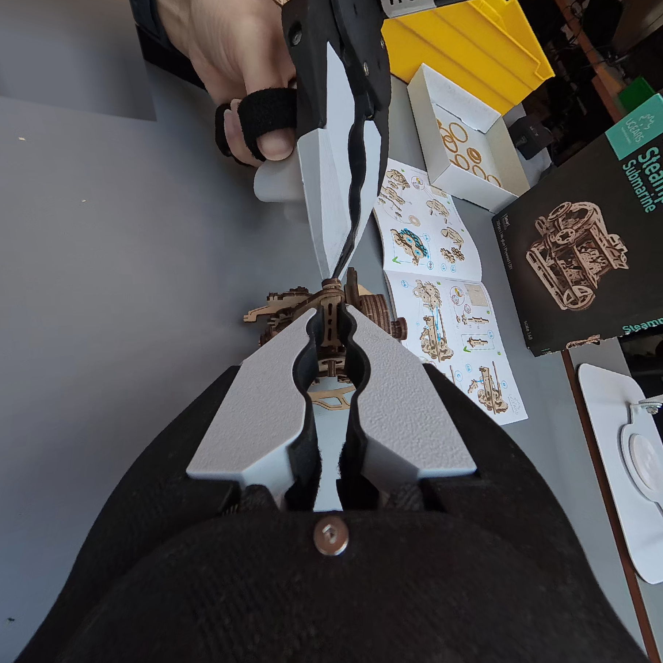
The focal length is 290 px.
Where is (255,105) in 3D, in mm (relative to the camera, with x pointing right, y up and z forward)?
(-36, 109, 143)

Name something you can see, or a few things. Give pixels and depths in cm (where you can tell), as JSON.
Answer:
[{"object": "dark box", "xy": [592, 238], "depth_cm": 28.8}, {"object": "booklet", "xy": [440, 291], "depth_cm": 29.2}, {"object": "model", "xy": [372, 315]}]

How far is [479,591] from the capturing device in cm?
4.4

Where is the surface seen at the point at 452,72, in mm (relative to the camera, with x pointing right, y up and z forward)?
(170, 361, 407)

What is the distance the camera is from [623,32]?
15.203ft

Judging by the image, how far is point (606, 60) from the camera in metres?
1.65

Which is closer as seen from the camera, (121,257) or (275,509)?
(275,509)

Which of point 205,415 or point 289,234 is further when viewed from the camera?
point 289,234

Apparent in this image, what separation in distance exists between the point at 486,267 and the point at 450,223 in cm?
7.1

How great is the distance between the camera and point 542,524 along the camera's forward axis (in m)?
0.06

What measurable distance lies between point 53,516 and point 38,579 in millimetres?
22

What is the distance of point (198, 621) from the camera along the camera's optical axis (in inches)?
1.64

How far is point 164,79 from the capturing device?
235mm

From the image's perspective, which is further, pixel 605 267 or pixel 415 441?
pixel 605 267

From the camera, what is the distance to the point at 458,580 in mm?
45

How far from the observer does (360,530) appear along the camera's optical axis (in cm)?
5.1

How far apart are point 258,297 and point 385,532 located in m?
0.18

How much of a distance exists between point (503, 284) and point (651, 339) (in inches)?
76.39
